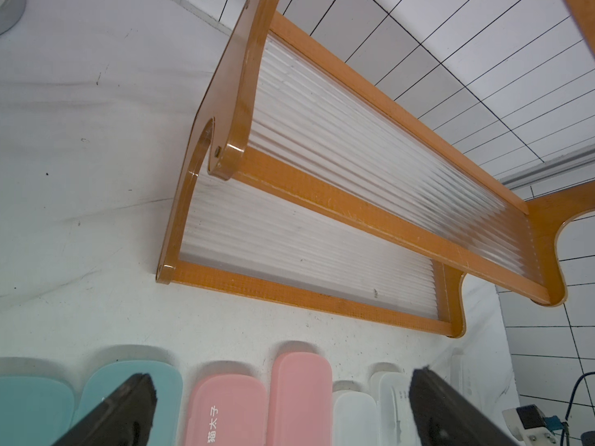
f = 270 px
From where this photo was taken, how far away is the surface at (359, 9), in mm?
413
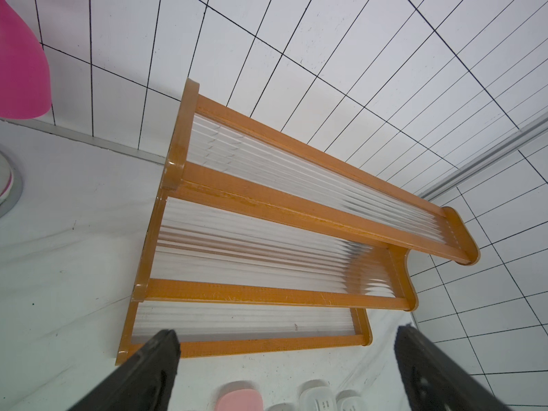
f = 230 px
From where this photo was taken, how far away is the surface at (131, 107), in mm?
426
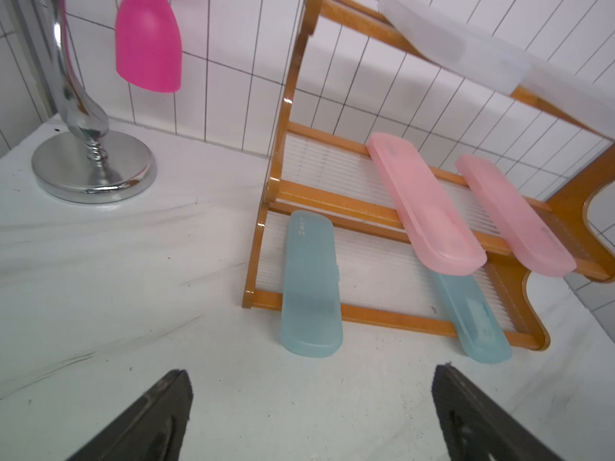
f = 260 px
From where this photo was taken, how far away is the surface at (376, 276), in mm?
427
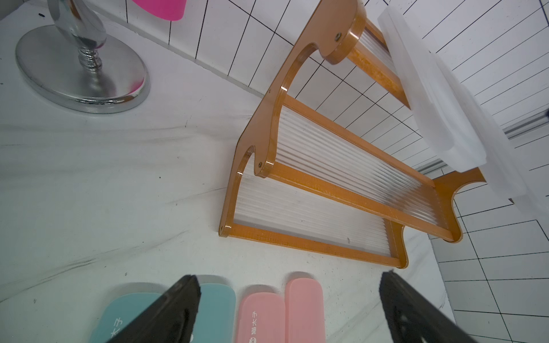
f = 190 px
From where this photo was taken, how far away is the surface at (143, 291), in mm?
242
